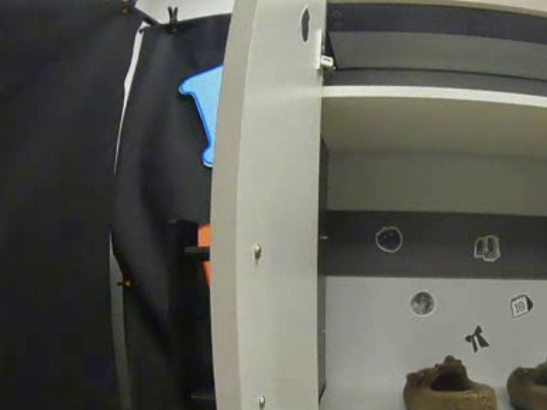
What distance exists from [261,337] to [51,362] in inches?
32.17

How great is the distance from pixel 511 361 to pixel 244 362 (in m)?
0.637

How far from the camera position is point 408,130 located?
61.6 cm

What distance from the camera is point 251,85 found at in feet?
0.825

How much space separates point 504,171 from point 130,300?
927mm

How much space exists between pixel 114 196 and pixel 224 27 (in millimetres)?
592

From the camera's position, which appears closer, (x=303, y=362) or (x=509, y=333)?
(x=303, y=362)

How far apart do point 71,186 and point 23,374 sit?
46.5 cm

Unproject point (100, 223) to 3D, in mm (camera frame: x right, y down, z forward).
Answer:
(-419, 30, 1043)

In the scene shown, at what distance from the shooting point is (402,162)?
2.452 ft

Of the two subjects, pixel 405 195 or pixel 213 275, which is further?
pixel 405 195

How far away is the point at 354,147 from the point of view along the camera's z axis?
2.407ft

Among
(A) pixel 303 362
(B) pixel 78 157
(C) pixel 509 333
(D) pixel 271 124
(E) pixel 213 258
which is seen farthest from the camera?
(B) pixel 78 157

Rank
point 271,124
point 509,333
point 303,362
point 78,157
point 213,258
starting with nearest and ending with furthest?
1. point 213,258
2. point 271,124
3. point 303,362
4. point 509,333
5. point 78,157

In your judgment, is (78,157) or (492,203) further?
(78,157)

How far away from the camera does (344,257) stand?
2.430 ft

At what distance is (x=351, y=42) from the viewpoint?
0.665 m

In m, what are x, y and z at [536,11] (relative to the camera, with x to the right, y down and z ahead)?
(0.314, -0.317, 0.479)

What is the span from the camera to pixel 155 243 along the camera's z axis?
1.111 metres

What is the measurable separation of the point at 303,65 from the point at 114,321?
0.959 metres

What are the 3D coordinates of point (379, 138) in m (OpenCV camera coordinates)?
(0.156, -0.118, 0.671)

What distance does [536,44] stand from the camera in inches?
22.20

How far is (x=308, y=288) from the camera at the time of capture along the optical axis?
1.363 ft
